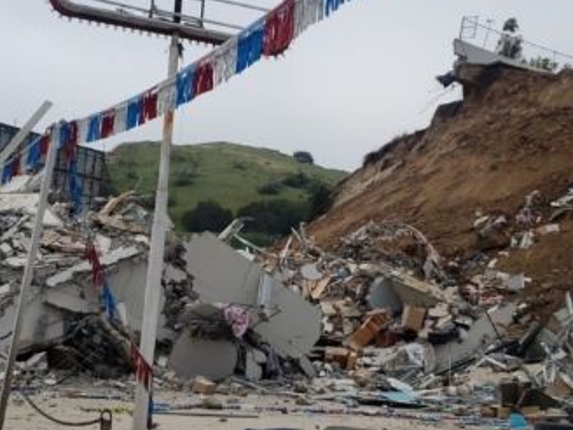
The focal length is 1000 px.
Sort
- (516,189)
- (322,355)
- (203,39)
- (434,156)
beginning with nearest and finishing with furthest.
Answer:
(203,39) < (322,355) < (516,189) < (434,156)

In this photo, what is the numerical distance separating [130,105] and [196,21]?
3.90 feet

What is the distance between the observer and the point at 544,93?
3876 centimetres

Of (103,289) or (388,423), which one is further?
(103,289)

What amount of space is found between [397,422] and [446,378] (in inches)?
243

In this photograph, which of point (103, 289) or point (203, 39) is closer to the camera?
point (203, 39)

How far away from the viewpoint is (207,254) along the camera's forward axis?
19.5m

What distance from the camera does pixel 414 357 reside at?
2021cm

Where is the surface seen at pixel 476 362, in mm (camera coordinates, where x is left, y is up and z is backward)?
(-3773, -2930, -20071)

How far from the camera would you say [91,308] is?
18.0 metres

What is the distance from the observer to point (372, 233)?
3245 centimetres

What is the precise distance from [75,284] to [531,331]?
9438 mm

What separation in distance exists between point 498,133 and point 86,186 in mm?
15319

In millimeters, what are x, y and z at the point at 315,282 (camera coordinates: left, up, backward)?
(-737, -1704, -25662)

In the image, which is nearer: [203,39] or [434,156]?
[203,39]

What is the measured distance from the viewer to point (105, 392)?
16.0 m

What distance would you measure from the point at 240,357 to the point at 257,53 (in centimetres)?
1149

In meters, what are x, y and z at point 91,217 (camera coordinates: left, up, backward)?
(4.75, -0.06, -24.61)

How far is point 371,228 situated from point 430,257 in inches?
190

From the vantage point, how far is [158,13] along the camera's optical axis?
10.4m

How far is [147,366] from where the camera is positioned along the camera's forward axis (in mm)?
9365

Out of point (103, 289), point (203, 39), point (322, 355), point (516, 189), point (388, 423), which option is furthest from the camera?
point (516, 189)

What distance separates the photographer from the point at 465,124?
4057cm
